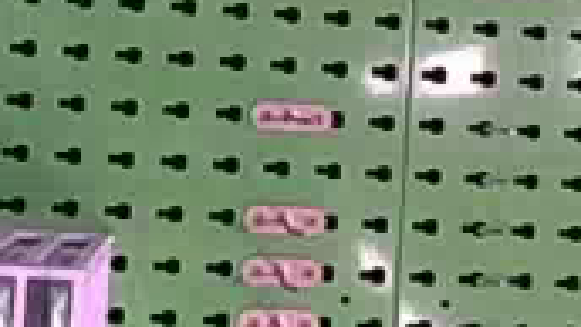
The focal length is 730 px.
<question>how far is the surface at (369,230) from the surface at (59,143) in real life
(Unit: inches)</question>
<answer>12.0 in</answer>
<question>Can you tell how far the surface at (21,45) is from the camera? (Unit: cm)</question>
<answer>68.9 cm</answer>
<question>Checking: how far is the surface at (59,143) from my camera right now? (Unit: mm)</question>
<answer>677 mm</answer>
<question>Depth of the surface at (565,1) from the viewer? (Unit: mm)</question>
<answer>714 mm</answer>
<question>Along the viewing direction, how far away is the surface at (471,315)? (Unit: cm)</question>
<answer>73.3 cm</answer>
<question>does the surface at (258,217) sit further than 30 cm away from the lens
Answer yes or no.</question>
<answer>yes</answer>
